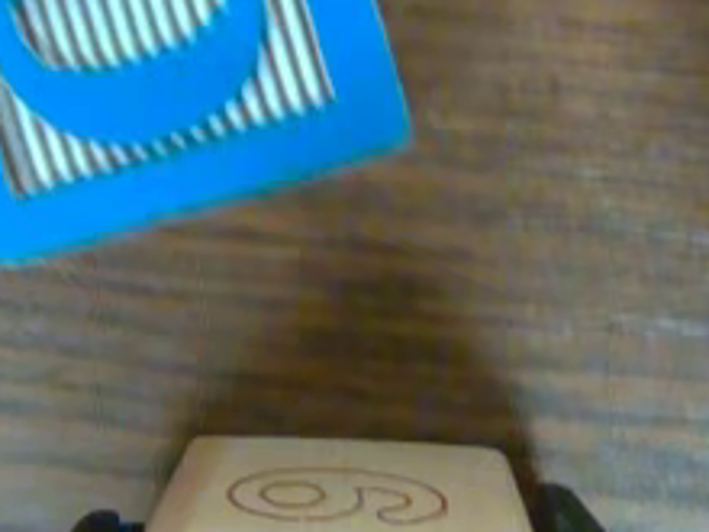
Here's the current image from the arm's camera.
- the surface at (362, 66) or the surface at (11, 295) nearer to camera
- Between the surface at (11, 295) and the surface at (362, 66), the nearer to the camera turns out to be the surface at (362, 66).
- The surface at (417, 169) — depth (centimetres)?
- In this image, the depth of the surface at (417, 169) is roughly 10.2 centimeters.
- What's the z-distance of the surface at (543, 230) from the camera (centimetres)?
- Along the camera's viewing axis, the surface at (543, 230) is 10.2 centimeters out.
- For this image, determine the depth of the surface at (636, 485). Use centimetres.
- The depth of the surface at (636, 485) is 10.5 centimeters.
